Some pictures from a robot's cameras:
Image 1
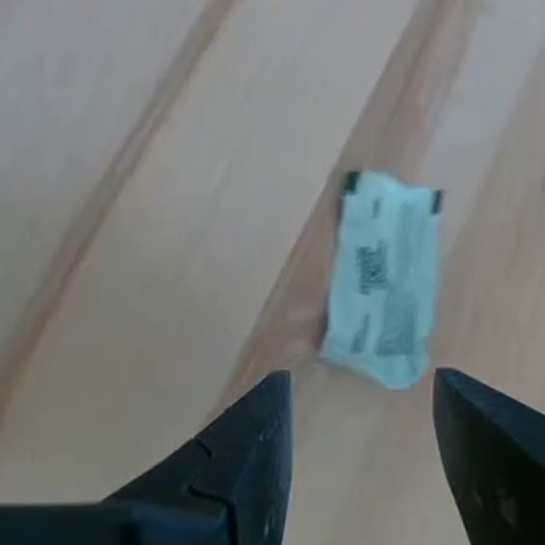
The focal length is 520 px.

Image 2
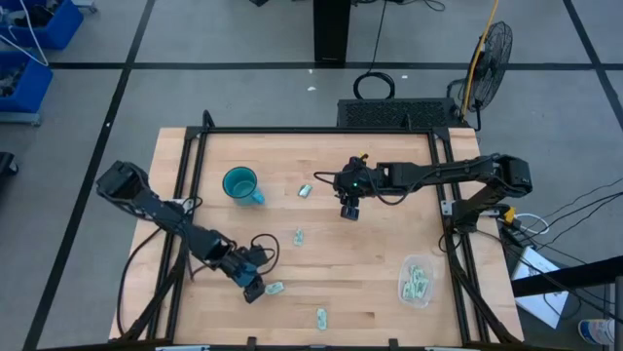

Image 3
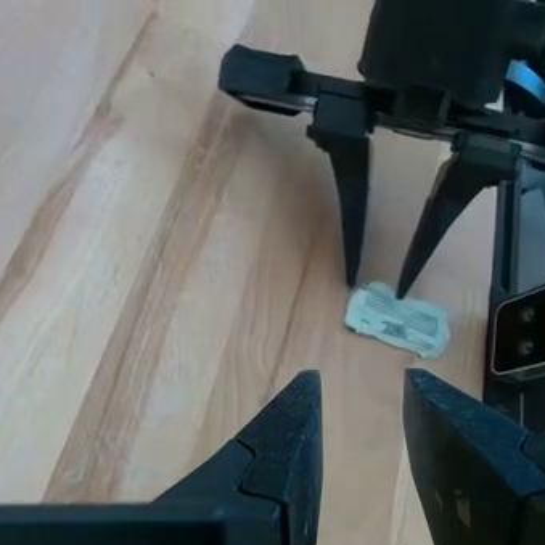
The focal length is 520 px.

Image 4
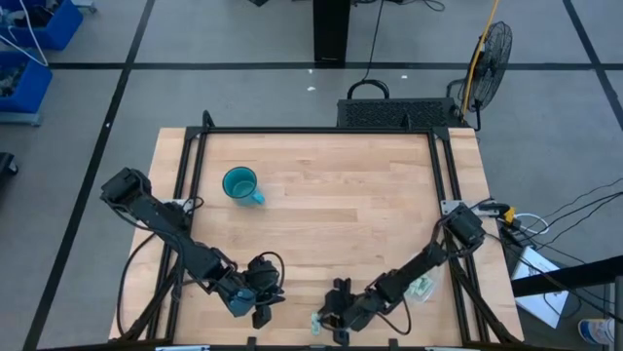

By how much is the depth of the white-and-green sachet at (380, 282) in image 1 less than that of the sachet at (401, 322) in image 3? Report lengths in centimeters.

12.7

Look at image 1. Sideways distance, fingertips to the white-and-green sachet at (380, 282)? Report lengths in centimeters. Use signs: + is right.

0.8

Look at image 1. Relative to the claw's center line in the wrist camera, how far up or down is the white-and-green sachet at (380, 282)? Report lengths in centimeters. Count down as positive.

-1.1

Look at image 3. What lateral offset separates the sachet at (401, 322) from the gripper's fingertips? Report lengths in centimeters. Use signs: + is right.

3.5

